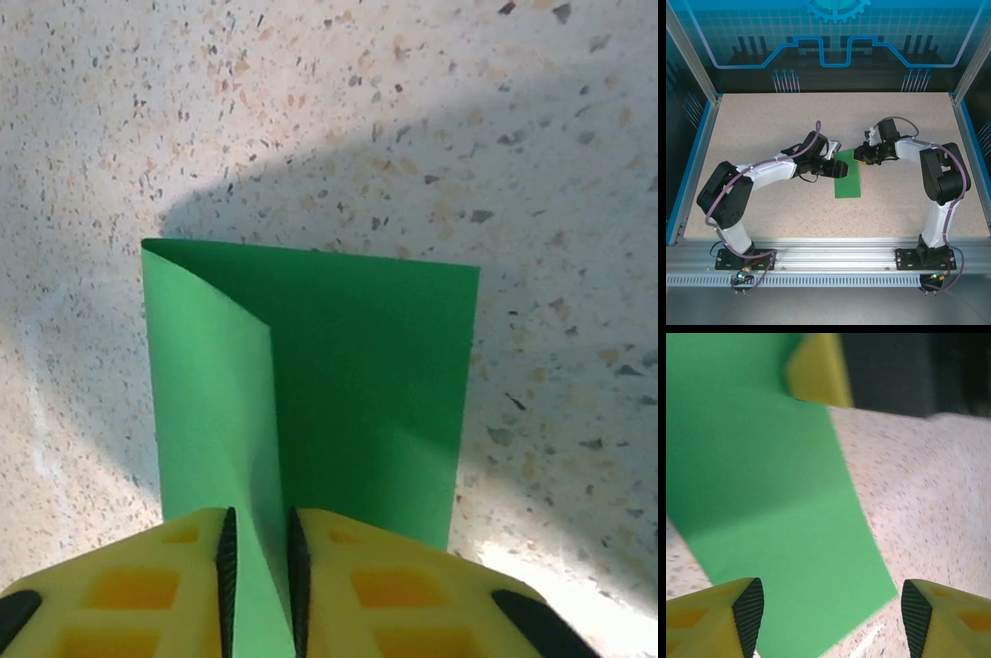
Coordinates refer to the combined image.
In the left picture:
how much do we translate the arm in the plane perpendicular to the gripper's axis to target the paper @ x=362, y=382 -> right by 0.021 m / up by 0.014 m
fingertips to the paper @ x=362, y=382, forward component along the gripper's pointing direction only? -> 0.026 m
